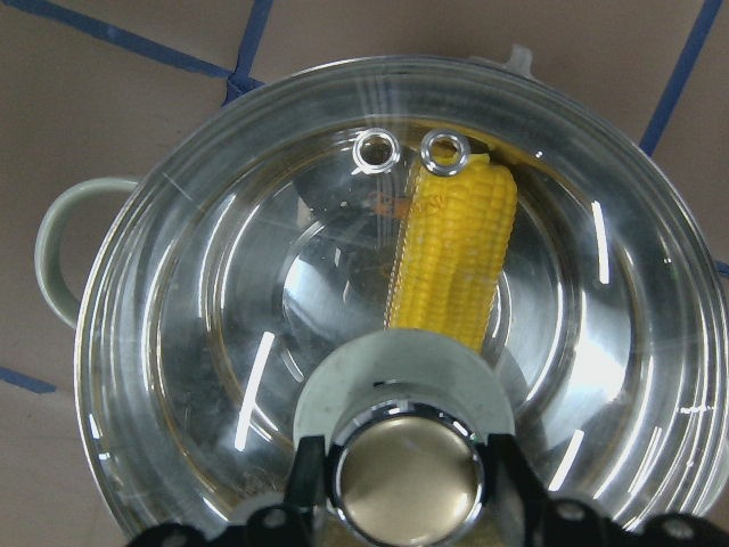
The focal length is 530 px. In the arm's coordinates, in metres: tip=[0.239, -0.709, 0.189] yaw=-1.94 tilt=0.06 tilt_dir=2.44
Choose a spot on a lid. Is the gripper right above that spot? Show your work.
Lid: pixel (244, 262)
Spot straight below the gripper: (405, 464)
Gap right in the image ≈ -0.076 m
Gap up in the image ≈ 0.045 m
Image right, in the arm's axes = (cos(yaw), sin(yaw)) = (cos(-1.94), sin(-1.94)) = (-0.361, -0.933)
Image up, in the arm's axes = (-sin(yaw), cos(yaw)) = (0.933, -0.361)
Move = gap right · image right + gap up · image up = -0.076 · (-0.361, -0.933) + 0.045 · (0.933, -0.361) = (0.069, 0.055) m
Target = tip + move = (0.239, -0.709) + (0.069, 0.055) = (0.308, -0.654) m
Distance to move = √(0.069² + 0.055²) = 0.088 m
Lined up (within 0.02 m)? 0.088 ≥ 0.02, so no
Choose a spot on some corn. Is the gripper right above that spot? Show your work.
Corn: pixel (457, 230)
Spot straight below the gripper: (405, 464)
Gap right in the image ≈ 0.027 m
Gap up in the image ≈ 0.062 m
Image right, in the arm's axes = (cos(yaw), sin(yaw)) = (cos(-1.94), sin(-1.94)) = (-0.361, -0.933)
Image up, in the arm's axes = (-sin(yaw), cos(yaw)) = (0.933, -0.361)
Move = gap right · image right + gap up · image up = 0.027 · (-0.361, -0.933) + 0.062 · (0.933, -0.361) = (0.048, -0.048) m
Target = tip + move = (0.239, -0.709) + (0.048, -0.048) = (0.287, -0.757) m
Distance to move = √(0.048² + (-0.048)²) = 0.068 m
Lined up (within 0.02 m)? 0.068 ≥ 0.02, so no
